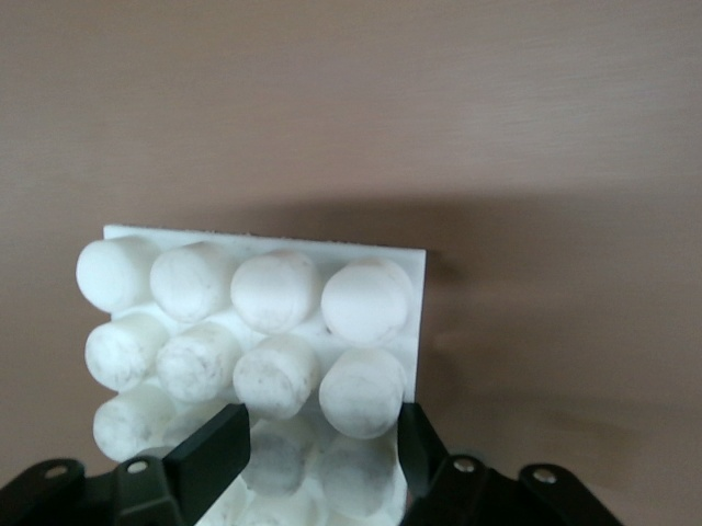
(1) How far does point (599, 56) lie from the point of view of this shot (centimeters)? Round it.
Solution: 12 cm
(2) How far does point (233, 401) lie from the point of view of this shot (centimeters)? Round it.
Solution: 15 cm
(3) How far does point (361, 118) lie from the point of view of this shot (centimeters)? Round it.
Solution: 15 cm
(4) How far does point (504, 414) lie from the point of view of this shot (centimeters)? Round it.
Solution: 15 cm
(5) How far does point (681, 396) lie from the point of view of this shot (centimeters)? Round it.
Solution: 13 cm
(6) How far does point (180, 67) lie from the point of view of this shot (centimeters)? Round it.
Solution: 16 cm
